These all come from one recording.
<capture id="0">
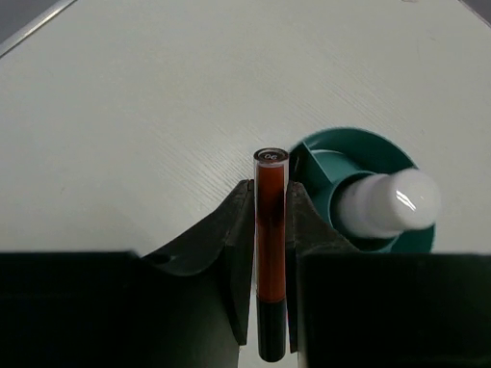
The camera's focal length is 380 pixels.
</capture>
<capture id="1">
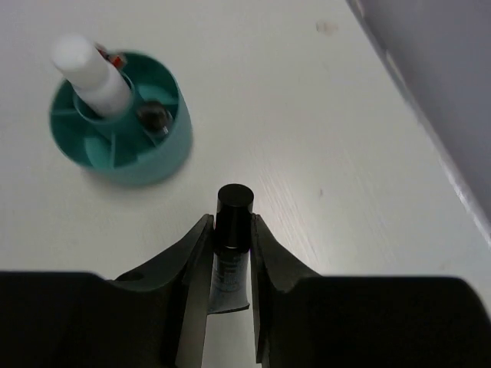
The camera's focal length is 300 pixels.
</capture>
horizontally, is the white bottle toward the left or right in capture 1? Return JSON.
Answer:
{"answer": "left"}
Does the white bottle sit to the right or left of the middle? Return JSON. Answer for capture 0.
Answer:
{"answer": "right"}
